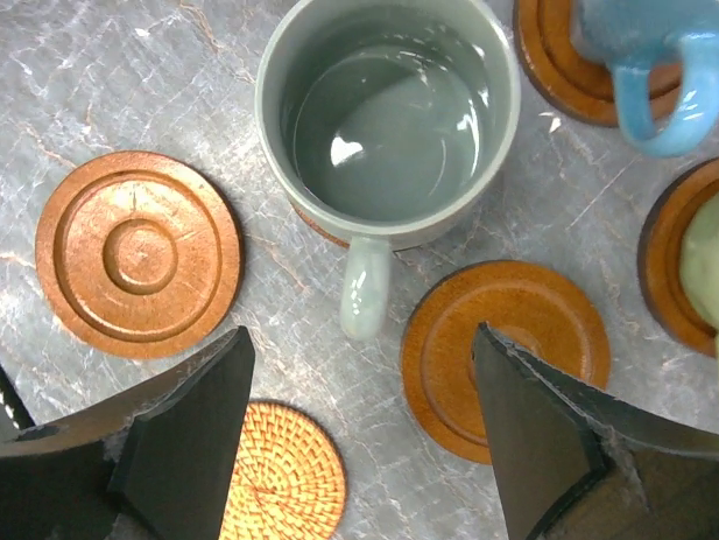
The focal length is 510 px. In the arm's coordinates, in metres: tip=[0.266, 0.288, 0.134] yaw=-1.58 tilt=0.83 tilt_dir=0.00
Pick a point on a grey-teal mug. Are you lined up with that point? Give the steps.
Grey-teal mug: at (389, 110)
Going straight down, the gripper lands at: (364, 321)
Gap right in the image ≈ 0.011 m
Gap up in the image ≈ 0.098 m
Image right, in the arm's axes = (cos(yaw), sin(yaw)) = (cos(-1.58), sin(-1.58)) = (-0.009, -1.000)
Image up, in the arm's axes = (-sin(yaw), cos(yaw)) = (1.000, -0.009)
Move = gap right × image right + gap up × image up = 0.011 × (-0.009, -1.000) + 0.098 × (1.000, -0.009) = (0.098, -0.012) m
Target = tip + move = (0.266, 0.288) + (0.098, -0.012) = (0.364, 0.276) m
Distance to move = √(0.098² + (-0.012)²) = 0.099 m
Lined up (within 0.02 m)? 0.099 ≥ 0.02, so no
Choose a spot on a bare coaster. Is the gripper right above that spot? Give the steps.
Bare coaster: at (524, 306)
Going straight down, the gripper lands at: (364, 321)
Gap right in the image ≈ 0.082 m
Gap up in the image ≈ -0.002 m
Image right, in the arm's axes = (cos(yaw), sin(yaw)) = (cos(-1.58), sin(-1.58)) = (-0.009, -1.000)
Image up, in the arm's axes = (-sin(yaw), cos(yaw)) = (1.000, -0.009)
Move = gap right × image right + gap up × image up = 0.082 × (-0.009, -1.000) + (-0.002) × (1.000, -0.009) = (-0.003, -0.082) m
Target = tip + move = (0.266, 0.288) + (-0.003, -0.082) = (0.263, 0.206) m
Distance to move = √((-0.003)² + (-0.082)²) = 0.082 m
Lined up (within 0.02 m)? 0.082 ≥ 0.02, so no
